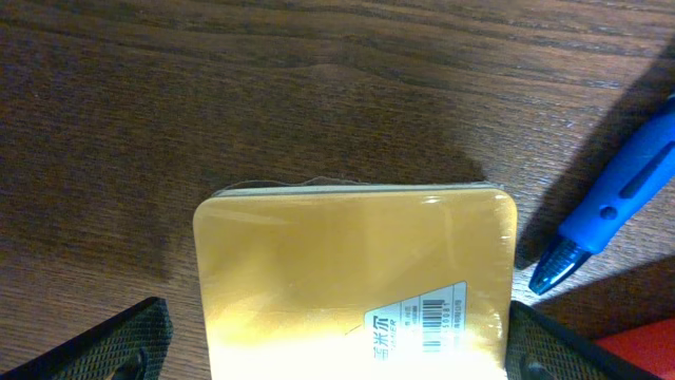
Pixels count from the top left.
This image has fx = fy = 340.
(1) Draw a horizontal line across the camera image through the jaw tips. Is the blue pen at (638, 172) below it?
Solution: No.
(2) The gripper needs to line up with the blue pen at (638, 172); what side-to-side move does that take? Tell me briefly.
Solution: 0.074 meters right, approximately.
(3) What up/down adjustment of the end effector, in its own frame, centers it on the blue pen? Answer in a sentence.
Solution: Offset is 0.041 meters up.
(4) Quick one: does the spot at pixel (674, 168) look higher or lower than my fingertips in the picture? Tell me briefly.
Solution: The spot at pixel (674, 168) is higher in the picture.
